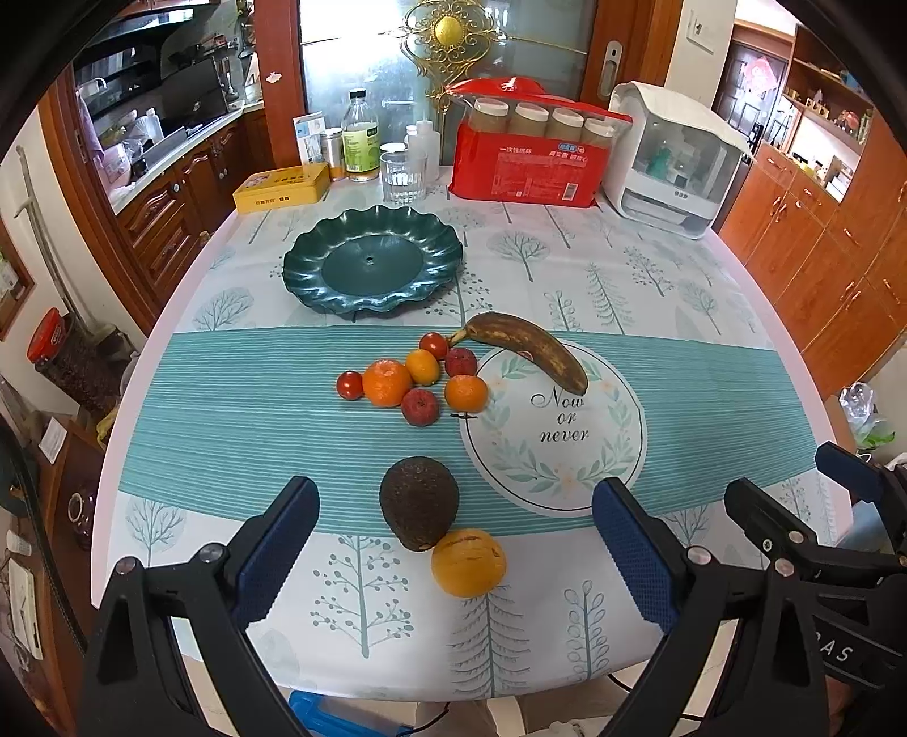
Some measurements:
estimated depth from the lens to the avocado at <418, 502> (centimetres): 24
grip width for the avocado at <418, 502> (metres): 0.06
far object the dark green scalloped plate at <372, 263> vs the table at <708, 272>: table
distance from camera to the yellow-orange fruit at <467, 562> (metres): 0.21
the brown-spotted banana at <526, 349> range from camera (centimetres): 36
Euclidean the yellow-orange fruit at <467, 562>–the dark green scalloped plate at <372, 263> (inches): 15
